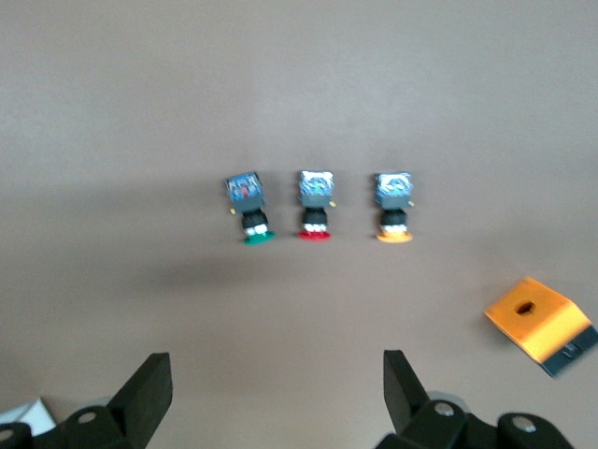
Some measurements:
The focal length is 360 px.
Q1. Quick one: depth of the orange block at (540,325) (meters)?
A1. Approximately 0.390 m.

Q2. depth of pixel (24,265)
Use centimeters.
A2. Approximately 42.5 cm.

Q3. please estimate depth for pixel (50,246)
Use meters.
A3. Approximately 0.421 m.

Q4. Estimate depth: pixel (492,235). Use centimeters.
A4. Approximately 43.8 cm.

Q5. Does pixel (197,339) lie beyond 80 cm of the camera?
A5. No.

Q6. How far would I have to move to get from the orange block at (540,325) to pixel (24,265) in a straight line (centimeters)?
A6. Approximately 59.3 cm.

